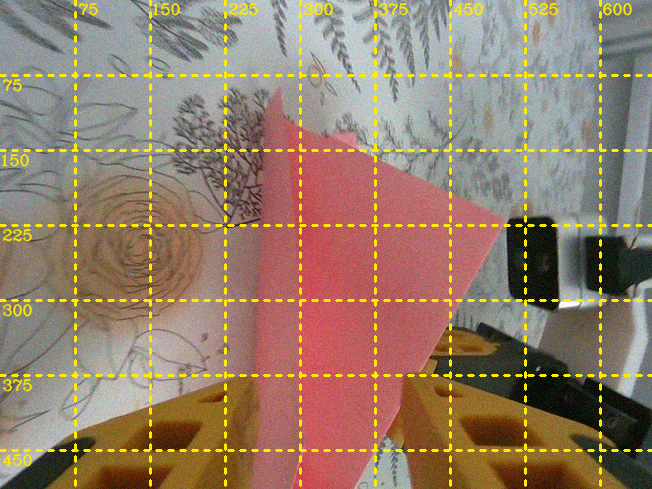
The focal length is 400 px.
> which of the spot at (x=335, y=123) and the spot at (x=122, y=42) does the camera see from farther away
spot at (x=335, y=123)
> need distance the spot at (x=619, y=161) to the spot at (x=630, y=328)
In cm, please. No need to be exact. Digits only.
56
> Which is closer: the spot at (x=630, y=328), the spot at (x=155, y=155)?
spot at (x=155, y=155)
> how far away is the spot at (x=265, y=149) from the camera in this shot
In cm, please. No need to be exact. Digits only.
14
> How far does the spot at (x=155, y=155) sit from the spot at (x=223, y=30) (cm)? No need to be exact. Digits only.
5
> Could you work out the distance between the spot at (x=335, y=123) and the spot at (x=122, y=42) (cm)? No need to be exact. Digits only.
8
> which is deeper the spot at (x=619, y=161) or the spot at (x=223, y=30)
spot at (x=619, y=161)
